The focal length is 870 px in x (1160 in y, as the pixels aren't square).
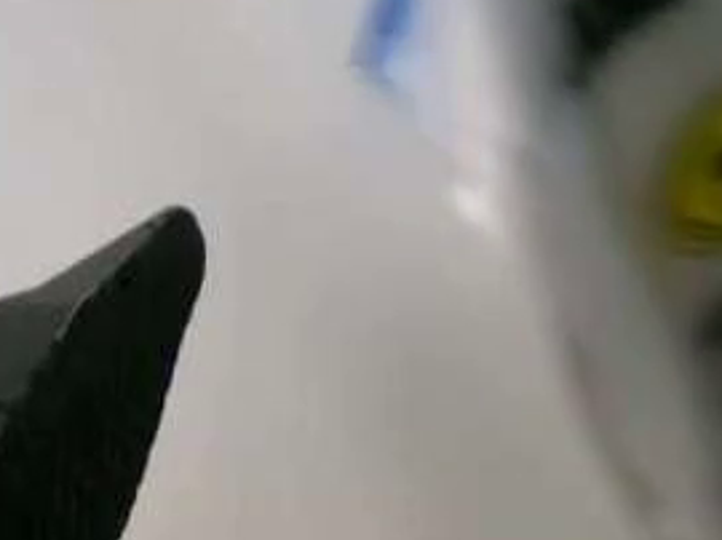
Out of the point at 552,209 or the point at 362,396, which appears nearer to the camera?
the point at 552,209

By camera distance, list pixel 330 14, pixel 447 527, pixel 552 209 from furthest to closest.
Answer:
pixel 447 527, pixel 330 14, pixel 552 209

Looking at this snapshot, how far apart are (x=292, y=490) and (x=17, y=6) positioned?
31.8cm

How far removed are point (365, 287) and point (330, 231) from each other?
3.5cm

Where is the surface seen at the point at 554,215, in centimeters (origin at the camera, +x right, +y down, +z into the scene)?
(8.3, -1.7, 36.4)

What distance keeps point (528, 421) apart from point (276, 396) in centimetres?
19.1

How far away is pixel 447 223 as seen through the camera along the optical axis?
0.50 m

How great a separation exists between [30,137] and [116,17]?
5.00 inches

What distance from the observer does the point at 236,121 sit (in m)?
0.55

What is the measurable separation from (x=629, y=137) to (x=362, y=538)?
355mm

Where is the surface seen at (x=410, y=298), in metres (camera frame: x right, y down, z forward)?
(0.032, 0.013, 0.541)

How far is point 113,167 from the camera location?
24.27 inches

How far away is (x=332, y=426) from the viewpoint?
626 millimetres

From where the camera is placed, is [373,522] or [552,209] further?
[373,522]

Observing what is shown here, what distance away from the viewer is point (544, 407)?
52.9 cm

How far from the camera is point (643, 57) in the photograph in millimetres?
382

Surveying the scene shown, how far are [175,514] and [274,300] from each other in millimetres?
238

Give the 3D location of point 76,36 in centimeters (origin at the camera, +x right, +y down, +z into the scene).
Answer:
(-18.0, -11.3, 57.9)

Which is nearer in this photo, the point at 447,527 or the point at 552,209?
the point at 552,209

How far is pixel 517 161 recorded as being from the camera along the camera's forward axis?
1.151 ft

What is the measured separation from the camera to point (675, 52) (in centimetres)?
37.1

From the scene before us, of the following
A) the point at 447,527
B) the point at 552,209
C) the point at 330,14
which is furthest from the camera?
the point at 447,527

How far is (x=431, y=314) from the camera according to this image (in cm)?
54.0
